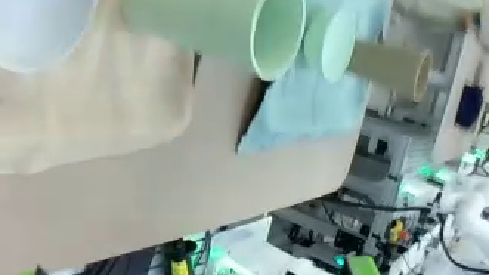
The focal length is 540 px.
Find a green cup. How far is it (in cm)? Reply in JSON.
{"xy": [241, 17], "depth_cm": 41.0}
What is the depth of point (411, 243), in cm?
256.8
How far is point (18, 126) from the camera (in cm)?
43.1
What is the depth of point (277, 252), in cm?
112.5
